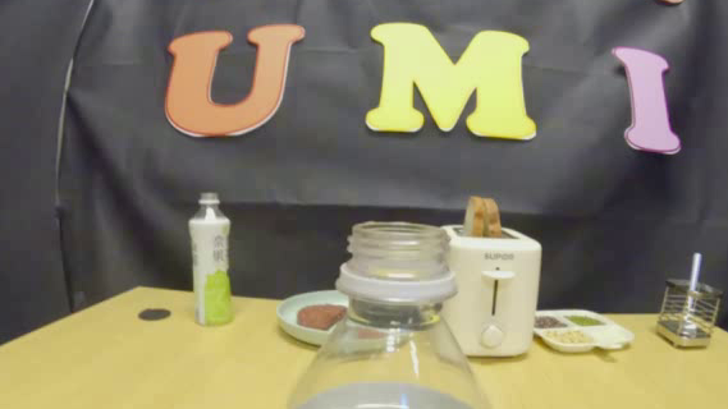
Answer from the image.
Checking the white toaster @ (494,293) against point (568,203), the farther from the camera turns out to be point (568,203).
The metal holder @ (688,312) appears at a camera distance of 46.0 cm.
By my estimate, point (591,31) is 75.9 cm from the camera.
The depth of the divided snack tray @ (584,329) is 51.2 cm.
